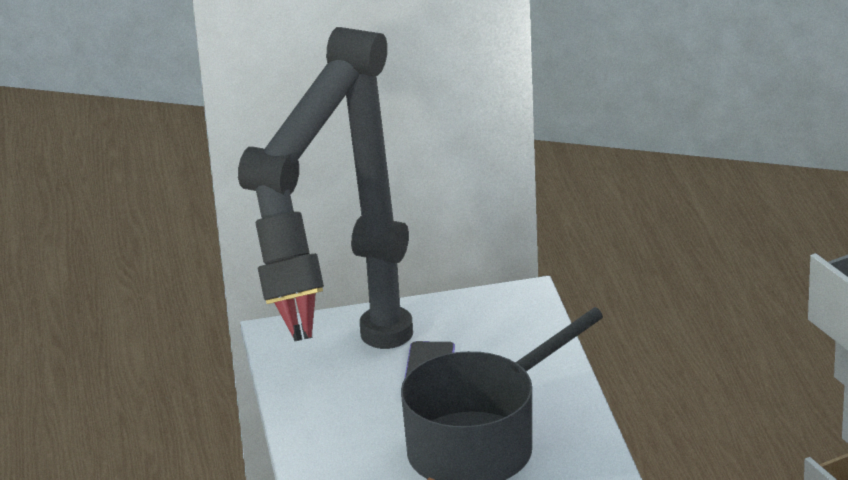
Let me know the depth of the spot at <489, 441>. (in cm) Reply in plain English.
Roughly 357 centimetres from the viewpoint.

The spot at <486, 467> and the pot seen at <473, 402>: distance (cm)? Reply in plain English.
Looks like 19 centimetres.

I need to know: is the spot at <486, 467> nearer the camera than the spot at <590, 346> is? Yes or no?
yes

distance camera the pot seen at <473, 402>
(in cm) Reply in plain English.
I'd say 376 centimetres.

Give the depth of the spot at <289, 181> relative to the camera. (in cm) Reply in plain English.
About 367 centimetres from the camera.

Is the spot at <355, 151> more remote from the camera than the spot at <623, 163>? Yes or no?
no

